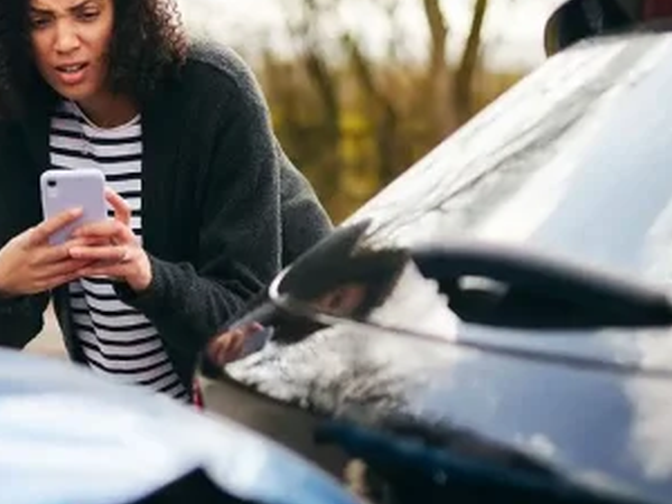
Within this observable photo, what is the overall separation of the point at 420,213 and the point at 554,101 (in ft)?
0.74

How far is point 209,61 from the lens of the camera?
3.23 meters

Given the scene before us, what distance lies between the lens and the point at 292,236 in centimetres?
350

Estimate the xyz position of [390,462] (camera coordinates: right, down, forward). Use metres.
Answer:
(0.05, 0.20, 1.60)

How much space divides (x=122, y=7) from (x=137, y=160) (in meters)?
0.30

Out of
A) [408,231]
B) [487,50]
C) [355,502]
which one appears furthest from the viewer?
[487,50]

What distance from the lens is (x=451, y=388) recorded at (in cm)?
163

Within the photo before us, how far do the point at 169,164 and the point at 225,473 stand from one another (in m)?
1.90

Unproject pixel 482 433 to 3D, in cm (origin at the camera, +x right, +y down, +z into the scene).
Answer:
(13, 17, 154)

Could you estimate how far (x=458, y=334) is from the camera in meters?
1.73

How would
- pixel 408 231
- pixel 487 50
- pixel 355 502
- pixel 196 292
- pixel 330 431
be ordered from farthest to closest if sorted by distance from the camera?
pixel 487 50 > pixel 196 292 > pixel 408 231 > pixel 330 431 > pixel 355 502

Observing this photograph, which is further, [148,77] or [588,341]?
[148,77]

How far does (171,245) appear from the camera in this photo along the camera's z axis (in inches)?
128

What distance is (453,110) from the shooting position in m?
18.5

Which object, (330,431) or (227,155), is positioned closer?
(330,431)

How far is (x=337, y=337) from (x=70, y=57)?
1420mm

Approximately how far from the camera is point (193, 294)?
2985 mm

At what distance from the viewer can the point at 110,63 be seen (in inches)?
125

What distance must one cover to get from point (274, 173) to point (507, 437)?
176 centimetres

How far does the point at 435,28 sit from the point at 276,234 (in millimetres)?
15194

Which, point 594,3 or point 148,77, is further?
point 148,77

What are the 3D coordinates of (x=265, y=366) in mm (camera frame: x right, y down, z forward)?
(-82, 132, 1934)

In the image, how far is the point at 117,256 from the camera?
2.85 metres
